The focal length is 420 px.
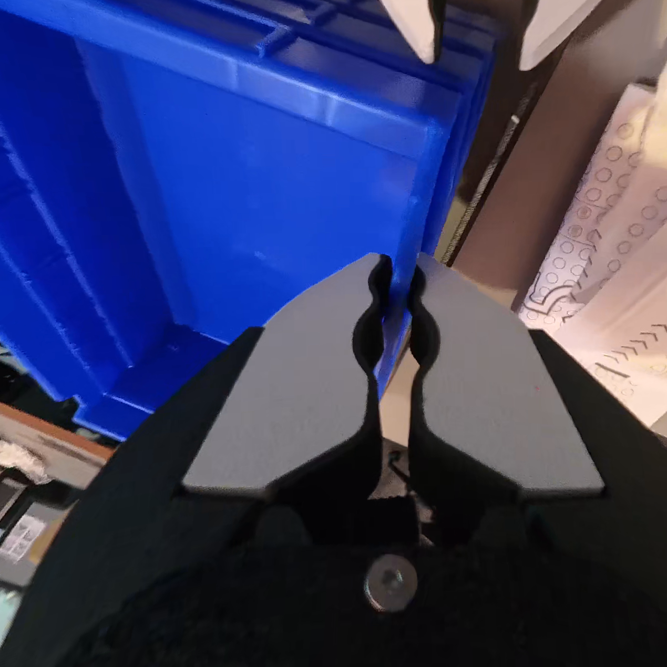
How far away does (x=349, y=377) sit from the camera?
83mm

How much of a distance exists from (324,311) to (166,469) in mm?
45

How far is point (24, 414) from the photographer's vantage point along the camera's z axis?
153.0cm

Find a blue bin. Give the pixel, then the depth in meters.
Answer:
(242, 172), 0.239 meters

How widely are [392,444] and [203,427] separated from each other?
2.217 m

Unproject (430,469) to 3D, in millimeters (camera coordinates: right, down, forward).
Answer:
(17, 22, 70)

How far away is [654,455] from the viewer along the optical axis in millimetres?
62

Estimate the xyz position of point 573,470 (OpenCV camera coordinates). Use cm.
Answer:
(3.7, 2.1, 6.3)

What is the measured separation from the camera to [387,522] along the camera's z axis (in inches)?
49.01

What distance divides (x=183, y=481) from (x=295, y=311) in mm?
44

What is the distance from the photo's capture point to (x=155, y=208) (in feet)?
0.951

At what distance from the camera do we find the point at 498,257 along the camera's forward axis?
0.232 meters

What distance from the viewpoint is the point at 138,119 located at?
239 mm

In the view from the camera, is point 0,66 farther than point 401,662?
Yes

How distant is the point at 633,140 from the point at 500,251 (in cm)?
9.0

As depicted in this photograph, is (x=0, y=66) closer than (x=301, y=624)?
No

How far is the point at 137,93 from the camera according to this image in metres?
0.226
